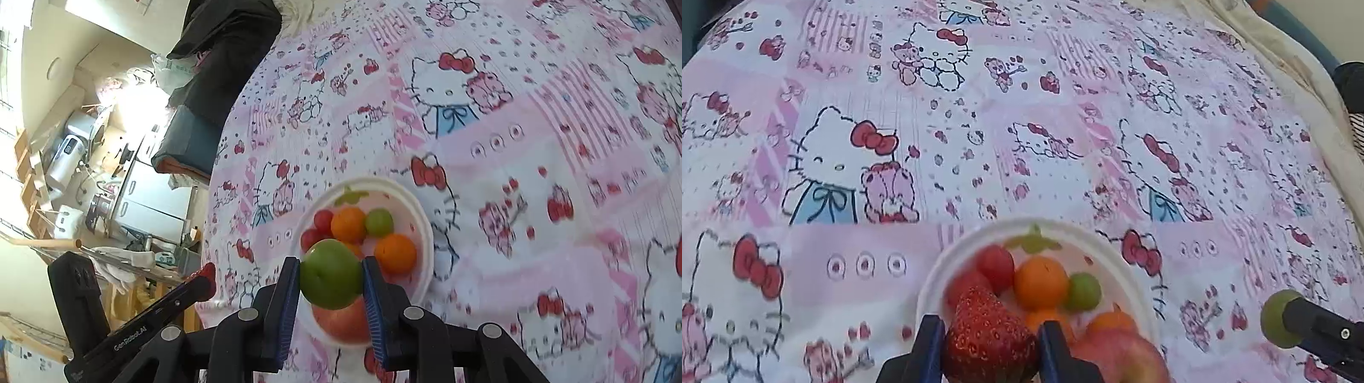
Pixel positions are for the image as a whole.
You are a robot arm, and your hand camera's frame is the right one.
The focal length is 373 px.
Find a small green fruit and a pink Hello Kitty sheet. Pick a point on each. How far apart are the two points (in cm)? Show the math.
Small green fruit: pixel (1084, 292), depth ≈ 28.7 cm
Pink Hello Kitty sheet: pixel (879, 162), depth ≈ 29.7 cm
Difference in the image plane ≈ 19.8 cm
Depth difference = 29.7 - 28.7 = 1.0 cm
Straight-line distance = √(difference in the image plane² + depth difference²) = √(19.8² + 1.0²) = 19.8 cm
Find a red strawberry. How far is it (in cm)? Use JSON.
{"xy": [988, 352], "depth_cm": 10.8}
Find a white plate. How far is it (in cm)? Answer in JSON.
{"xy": [1133, 280], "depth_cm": 30.5}
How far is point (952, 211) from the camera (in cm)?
29.6
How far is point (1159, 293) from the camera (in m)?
0.32
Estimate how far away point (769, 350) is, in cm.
22.0
